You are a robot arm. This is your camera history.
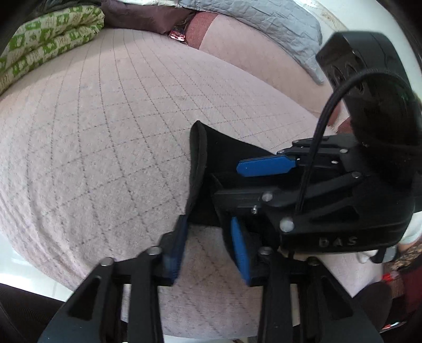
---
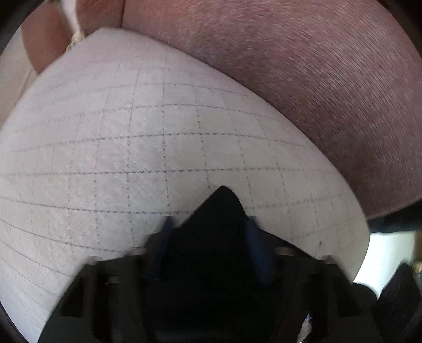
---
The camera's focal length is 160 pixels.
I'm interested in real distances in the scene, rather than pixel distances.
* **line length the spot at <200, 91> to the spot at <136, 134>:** 8.7 cm
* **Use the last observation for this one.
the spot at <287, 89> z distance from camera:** 17.2 cm
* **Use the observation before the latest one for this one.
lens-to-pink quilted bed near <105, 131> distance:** 13.9 cm
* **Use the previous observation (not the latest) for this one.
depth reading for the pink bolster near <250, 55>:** 49.2 cm
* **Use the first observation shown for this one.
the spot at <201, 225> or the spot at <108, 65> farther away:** The spot at <108, 65>
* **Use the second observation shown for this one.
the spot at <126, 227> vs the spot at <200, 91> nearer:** The spot at <126, 227>
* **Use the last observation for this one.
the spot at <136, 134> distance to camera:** 14.2 cm
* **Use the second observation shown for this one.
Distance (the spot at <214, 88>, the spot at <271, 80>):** 8.0 cm
